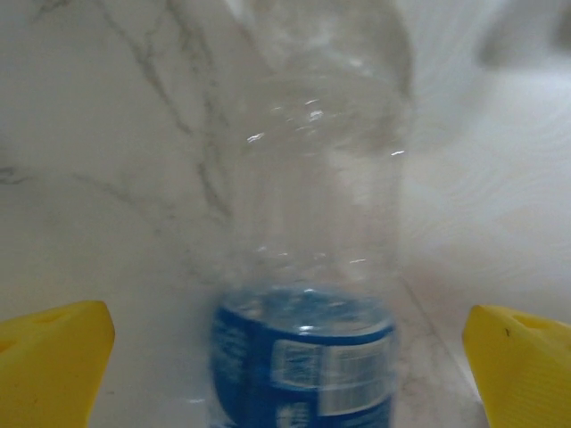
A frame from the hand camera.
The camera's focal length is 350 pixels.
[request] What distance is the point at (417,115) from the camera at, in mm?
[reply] 129 millimetres
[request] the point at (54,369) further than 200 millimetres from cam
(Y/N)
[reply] N
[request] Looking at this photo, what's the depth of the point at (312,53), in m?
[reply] 0.131 metres
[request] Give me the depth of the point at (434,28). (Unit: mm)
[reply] 101 millimetres
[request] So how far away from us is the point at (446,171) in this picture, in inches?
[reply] 5.7 inches
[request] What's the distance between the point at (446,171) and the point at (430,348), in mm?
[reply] 197 millimetres
